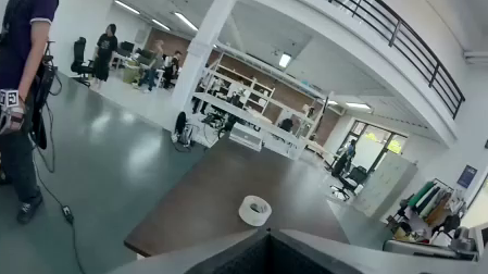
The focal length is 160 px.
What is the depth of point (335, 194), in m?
4.466
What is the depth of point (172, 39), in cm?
450.7
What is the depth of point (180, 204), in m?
0.486
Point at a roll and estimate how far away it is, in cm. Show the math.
Location: (253, 215)
Edges: (241, 204), (267, 217)
Size in the image = sqrt((267 - 241)**2 + (217 - 204)**2) = 29 px
Real size ~ 10.4 cm
Depth = focal length * real size / size in the image = 160 * 10.4 / 29 = 57.4 cm
